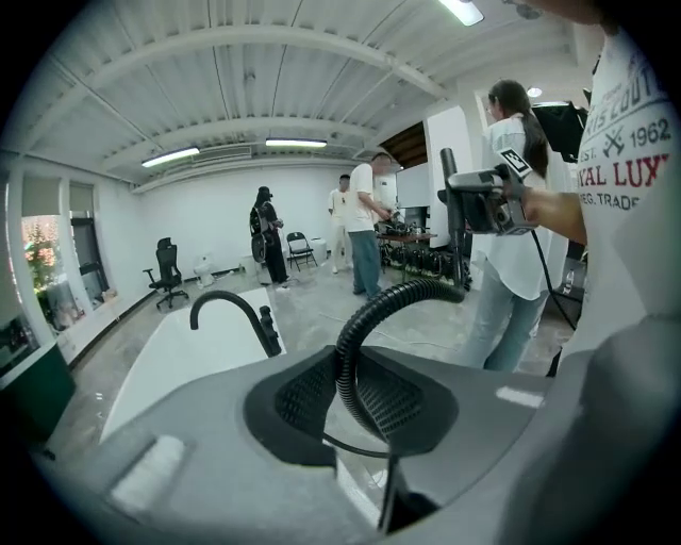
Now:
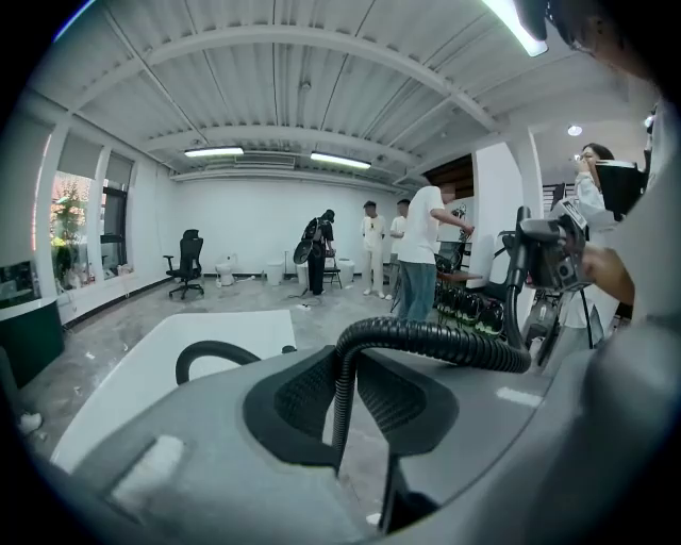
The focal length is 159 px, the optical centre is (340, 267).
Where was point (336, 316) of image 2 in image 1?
[314, 290]
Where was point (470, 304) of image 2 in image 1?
[433, 262]
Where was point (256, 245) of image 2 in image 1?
[229, 239]
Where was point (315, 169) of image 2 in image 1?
[273, 154]
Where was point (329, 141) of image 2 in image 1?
[282, 125]
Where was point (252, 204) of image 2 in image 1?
[217, 201]
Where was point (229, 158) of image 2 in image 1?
[186, 159]
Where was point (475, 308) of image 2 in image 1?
[437, 264]
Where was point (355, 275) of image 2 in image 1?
[328, 252]
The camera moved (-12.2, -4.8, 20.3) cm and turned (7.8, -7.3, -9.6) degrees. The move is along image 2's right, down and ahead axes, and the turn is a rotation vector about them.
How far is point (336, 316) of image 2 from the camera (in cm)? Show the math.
In image 1: (314, 290)
Lens distortion: small
Corrected for the turn = (314, 290) rotated by (-7.8, 7.3, 9.6) degrees = (329, 309)
Disparity in x = 329 − 336 = -7 px, too small to triangulate
Depth by eye ≈ 209.8 cm
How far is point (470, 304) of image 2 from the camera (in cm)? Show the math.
In image 1: (433, 262)
Lens distortion: too large to triangulate
Depth by eye ≈ 180.2 cm
